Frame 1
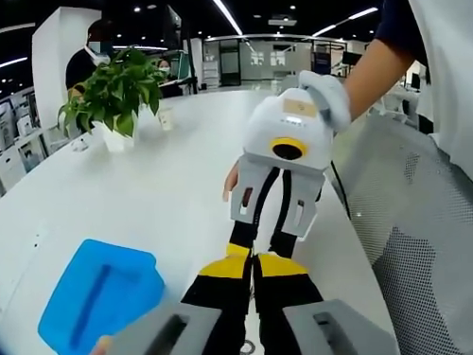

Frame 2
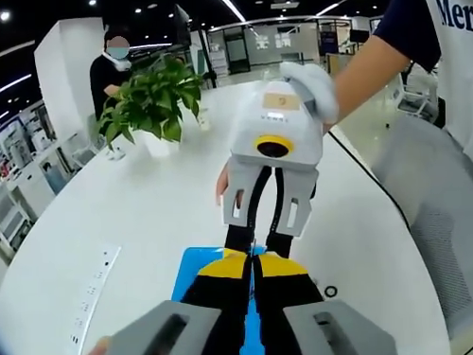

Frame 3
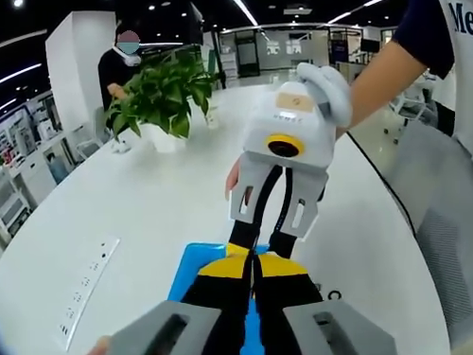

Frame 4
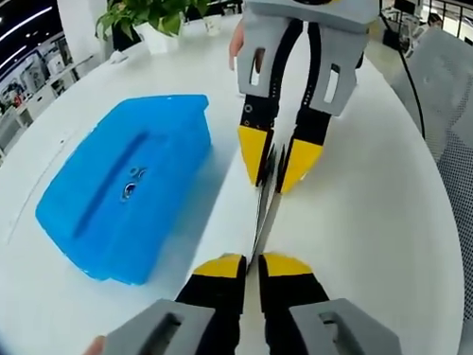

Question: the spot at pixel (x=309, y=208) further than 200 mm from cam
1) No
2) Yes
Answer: 1

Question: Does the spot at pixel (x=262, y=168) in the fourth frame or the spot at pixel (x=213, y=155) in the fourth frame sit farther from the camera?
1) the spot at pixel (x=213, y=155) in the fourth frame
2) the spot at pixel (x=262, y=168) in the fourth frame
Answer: 1

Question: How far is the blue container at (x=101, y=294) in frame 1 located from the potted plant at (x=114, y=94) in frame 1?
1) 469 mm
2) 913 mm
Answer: 1

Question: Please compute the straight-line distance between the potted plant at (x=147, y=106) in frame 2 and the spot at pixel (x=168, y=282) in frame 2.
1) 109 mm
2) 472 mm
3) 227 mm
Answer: 2

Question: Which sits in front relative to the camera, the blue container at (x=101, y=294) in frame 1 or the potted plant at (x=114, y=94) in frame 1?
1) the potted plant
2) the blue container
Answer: 2

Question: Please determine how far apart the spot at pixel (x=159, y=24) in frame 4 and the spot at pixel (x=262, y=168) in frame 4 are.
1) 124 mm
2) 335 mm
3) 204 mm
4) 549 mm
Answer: 4

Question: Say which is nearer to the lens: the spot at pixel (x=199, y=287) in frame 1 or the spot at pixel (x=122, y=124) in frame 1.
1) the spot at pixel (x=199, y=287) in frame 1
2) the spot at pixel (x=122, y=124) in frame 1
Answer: 1

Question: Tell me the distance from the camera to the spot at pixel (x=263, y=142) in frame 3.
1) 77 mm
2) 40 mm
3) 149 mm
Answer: 3

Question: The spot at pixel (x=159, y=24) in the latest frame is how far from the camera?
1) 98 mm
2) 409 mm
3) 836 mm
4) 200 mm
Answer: 2

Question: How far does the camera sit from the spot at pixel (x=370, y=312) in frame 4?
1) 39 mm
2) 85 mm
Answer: 2

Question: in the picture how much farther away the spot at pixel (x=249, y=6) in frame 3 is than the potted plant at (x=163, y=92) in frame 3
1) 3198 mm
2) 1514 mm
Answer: 1

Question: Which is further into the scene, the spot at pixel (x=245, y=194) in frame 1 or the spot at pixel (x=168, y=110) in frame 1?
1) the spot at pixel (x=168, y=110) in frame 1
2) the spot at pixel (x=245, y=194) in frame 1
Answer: 1

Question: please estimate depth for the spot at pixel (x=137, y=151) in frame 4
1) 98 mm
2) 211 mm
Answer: 2

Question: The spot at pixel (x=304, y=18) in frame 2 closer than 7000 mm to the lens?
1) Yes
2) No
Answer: 1

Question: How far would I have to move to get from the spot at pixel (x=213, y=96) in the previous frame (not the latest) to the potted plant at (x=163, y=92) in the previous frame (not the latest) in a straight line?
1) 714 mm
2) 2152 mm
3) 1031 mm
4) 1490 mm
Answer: 3

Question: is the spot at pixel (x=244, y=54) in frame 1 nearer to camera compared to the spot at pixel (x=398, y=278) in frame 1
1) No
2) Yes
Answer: 1

